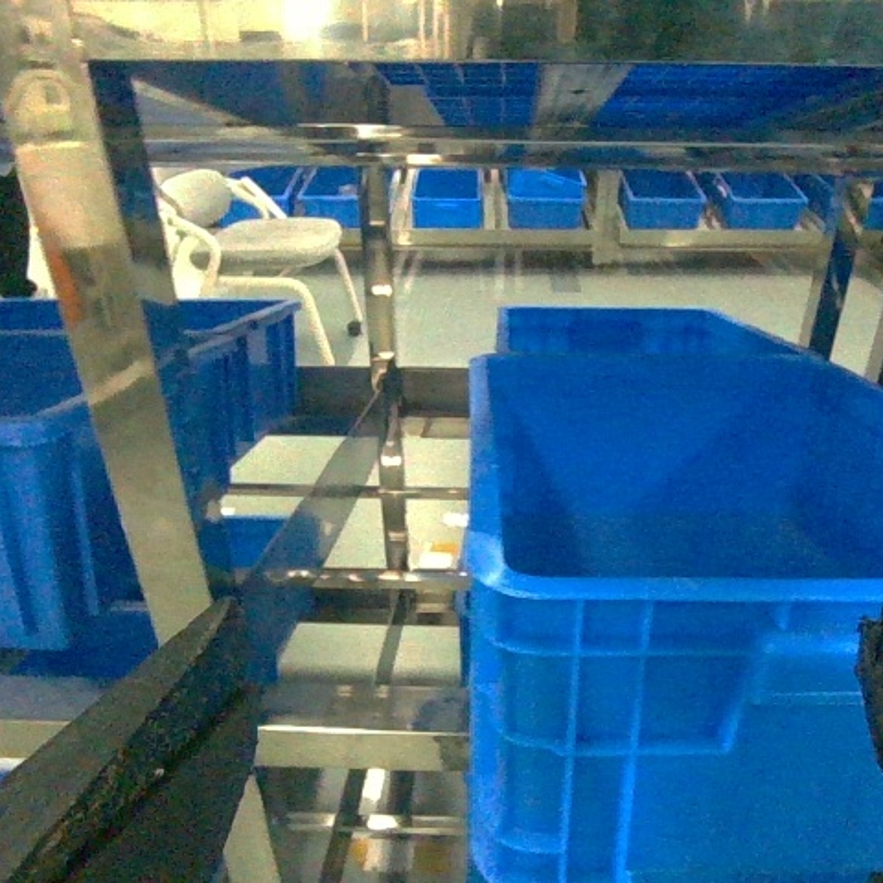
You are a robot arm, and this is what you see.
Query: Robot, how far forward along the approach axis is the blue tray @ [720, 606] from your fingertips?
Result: 13.9 cm
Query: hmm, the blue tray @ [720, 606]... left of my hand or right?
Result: right
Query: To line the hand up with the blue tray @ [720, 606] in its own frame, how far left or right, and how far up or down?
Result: right: 7.7 cm and down: 12.2 cm
